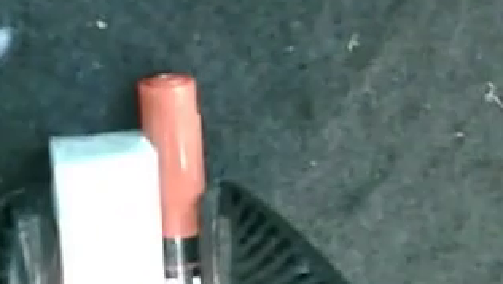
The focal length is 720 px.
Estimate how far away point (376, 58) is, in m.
0.139
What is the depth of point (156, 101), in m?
0.125
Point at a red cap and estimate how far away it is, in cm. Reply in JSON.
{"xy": [169, 99], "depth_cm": 12.5}
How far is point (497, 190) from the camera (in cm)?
15.0
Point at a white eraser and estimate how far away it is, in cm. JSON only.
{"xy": [105, 174], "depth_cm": 11.4}
